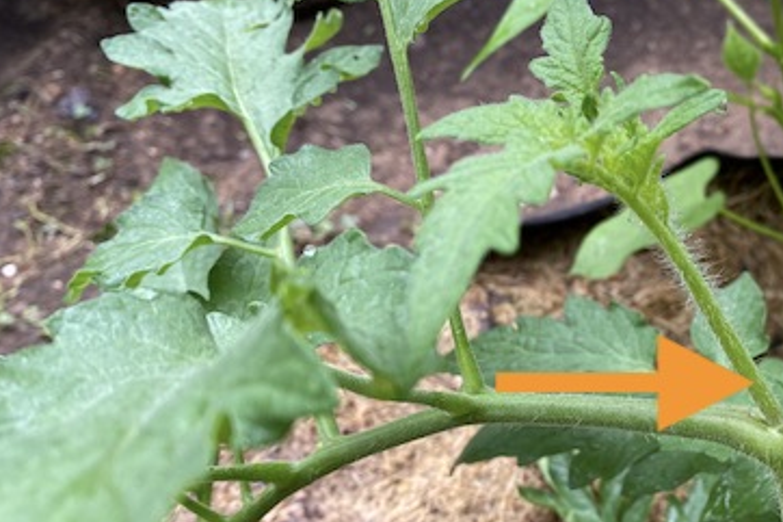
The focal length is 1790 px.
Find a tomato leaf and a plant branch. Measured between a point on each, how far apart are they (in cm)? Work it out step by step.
Tomato leaf: at (230, 63), depth ≈ 51.9 cm
Plant branch: at (295, 484), depth ≈ 41.9 cm
Gap across the image ≈ 11.8 cm
Depth gap = 51.9 − 41.9 = 10.0 cm
Straight-line distance = √(gap across the image² + depth gap²) = √(11.8² + 10.0²) = 15.5 cm
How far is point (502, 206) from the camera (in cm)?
35.6
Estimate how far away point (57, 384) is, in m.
0.375
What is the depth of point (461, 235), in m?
0.353
